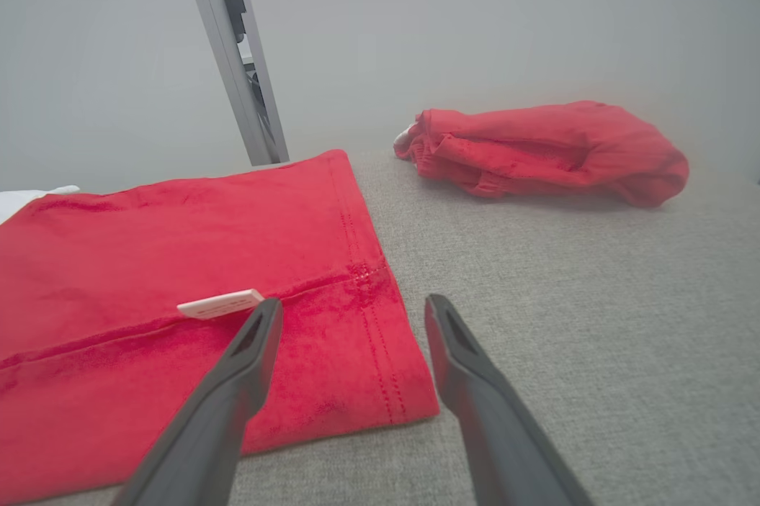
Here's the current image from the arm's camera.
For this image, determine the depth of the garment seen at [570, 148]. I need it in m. 0.200 m
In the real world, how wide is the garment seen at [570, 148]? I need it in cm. 5.0 cm
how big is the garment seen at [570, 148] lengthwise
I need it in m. 0.194 m
